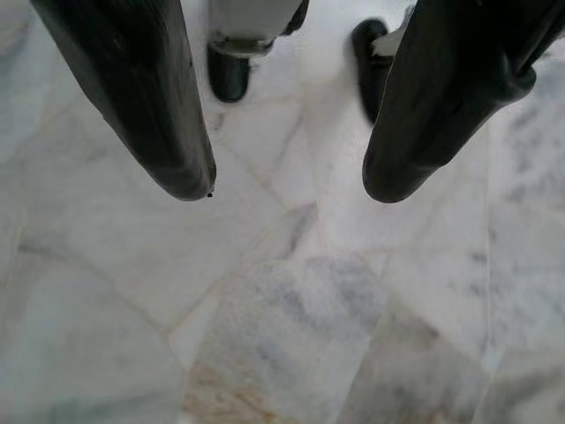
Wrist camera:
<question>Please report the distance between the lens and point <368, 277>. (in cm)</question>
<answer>It's roughly 70.0 centimetres from the lens.</answer>
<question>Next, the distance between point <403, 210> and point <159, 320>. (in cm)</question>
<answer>Somewhere around 51.0 centimetres.</answer>
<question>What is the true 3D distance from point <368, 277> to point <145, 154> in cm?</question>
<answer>The distance is about 67.7 centimetres.</answer>
